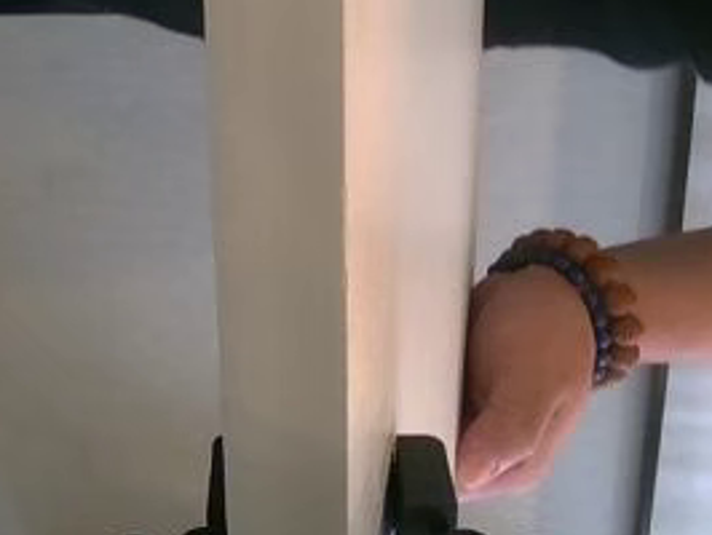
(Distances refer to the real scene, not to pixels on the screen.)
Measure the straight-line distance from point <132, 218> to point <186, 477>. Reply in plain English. A string stretched from point <132, 218> to point <186, 477> would measure 0.39m.
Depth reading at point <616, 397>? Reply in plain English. From the lens, point <616, 397> is about 1.34m away.
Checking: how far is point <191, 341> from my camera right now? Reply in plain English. The distance from the camera to point <191, 341> is 1.39m.
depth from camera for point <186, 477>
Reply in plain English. The depth of point <186, 477> is 1.48m.
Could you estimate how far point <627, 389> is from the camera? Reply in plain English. From the viewpoint of this photo, point <627, 389> is 1.33m away.
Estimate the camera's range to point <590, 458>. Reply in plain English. The distance between the lens and point <590, 458> is 1.38m.
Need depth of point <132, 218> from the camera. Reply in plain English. Measured from the camera, point <132, 218> is 1.32m away.
